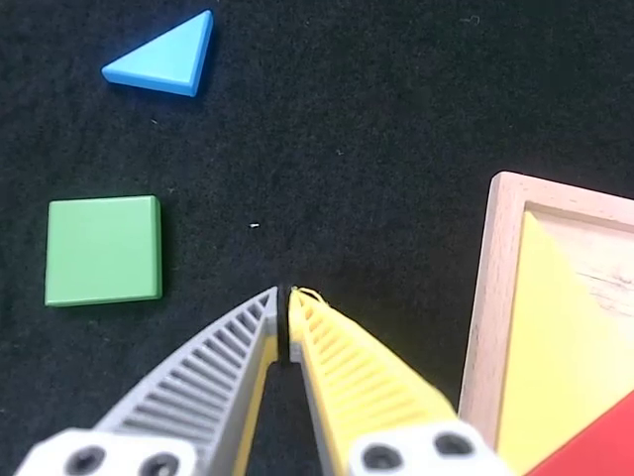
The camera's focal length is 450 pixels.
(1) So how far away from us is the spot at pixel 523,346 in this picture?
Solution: 158 millimeters
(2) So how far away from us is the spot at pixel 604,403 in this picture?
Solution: 155 millimeters
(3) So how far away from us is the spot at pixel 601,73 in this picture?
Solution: 187 millimeters
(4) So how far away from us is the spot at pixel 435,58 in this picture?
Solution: 185 millimeters
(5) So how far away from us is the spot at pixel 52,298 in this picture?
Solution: 147 millimeters
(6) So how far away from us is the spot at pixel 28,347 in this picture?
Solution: 151 millimeters
